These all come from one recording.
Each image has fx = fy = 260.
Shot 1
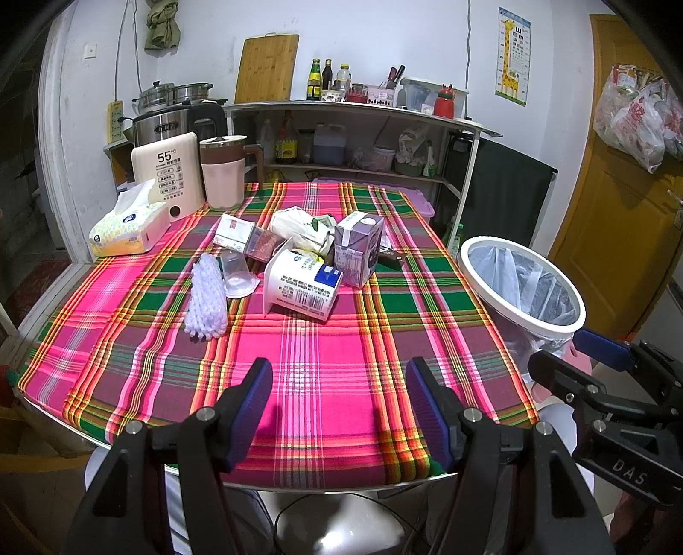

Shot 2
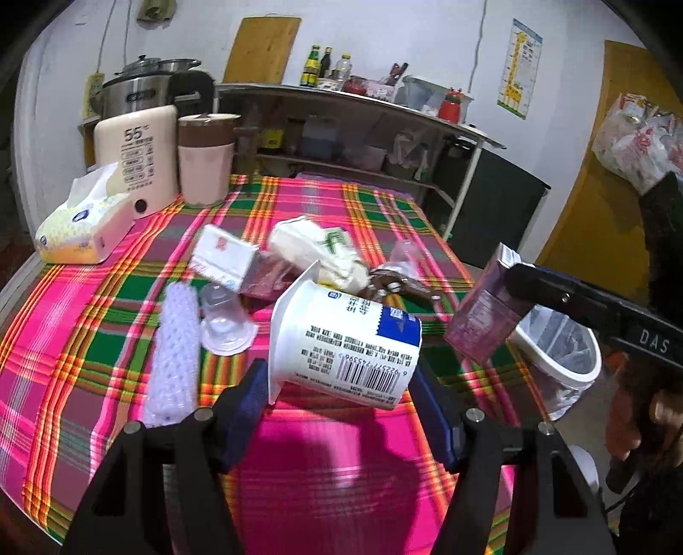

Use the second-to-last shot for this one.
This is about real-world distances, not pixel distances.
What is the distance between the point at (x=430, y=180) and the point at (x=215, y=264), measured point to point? Around 1.228 m.
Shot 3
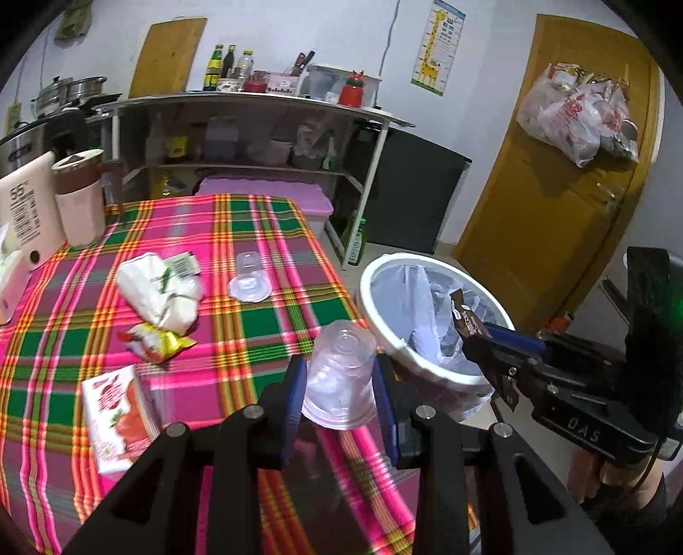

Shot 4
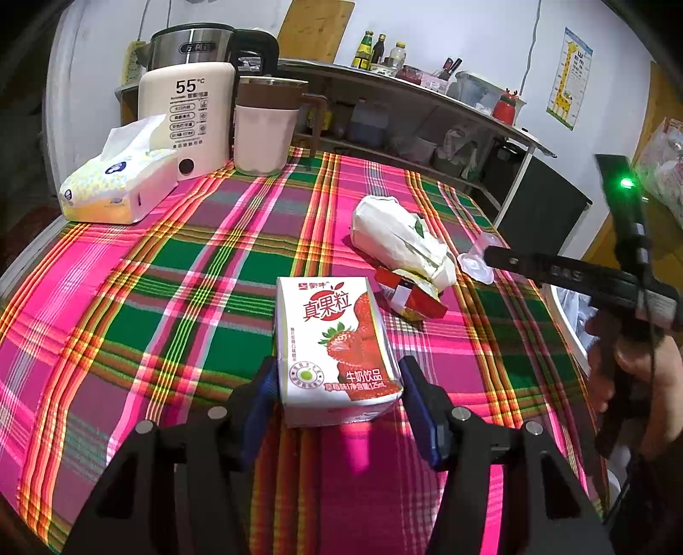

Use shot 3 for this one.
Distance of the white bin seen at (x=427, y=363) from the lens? Around 0.242 m.
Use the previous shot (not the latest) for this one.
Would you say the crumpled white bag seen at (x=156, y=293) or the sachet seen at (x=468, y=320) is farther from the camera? The crumpled white bag.
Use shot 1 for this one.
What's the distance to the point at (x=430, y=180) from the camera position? Around 1.188 m.
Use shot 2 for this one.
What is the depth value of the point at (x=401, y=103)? Around 0.963 m.
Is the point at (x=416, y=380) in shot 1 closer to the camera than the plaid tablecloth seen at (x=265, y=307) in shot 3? Yep.
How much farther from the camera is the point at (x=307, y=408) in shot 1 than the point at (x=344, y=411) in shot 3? 0.061 m.
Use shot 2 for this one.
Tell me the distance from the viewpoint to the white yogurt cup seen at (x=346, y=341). Around 0.105 m.
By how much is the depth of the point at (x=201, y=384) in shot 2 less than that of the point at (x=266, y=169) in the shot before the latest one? 0.885 m.
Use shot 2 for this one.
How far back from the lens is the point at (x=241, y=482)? Around 0.110 m.
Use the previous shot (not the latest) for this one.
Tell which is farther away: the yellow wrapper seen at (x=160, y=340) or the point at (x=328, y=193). The point at (x=328, y=193).
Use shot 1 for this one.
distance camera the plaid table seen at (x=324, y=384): Around 0.195 m.
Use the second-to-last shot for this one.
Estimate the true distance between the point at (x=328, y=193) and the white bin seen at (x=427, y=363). Around 1.281 m.
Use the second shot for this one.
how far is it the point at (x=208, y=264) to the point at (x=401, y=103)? Around 1.239 m.
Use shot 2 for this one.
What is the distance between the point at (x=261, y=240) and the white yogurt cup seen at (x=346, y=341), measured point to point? Around 0.224 m.
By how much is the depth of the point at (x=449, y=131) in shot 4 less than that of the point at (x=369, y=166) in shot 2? 0.258 m.
